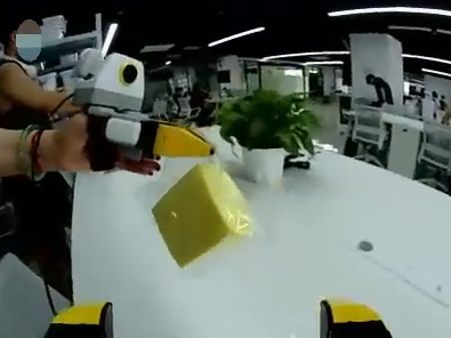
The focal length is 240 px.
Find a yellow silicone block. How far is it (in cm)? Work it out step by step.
Position in the image: (204, 209)
Opposite edges: (183, 177), (216, 243)
Apparent span = √((216 - 183)² + (243 - 177)²) = 74 px
Real span ≈ 6.6 cm
Distance = focal length · real span / apparent span = 240 · 6.6 / 74 = 21.4 cm
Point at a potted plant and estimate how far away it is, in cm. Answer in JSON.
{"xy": [271, 123], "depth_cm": 69.2}
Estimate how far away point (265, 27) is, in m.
4.569
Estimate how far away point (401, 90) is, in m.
3.856
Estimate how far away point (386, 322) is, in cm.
28.6
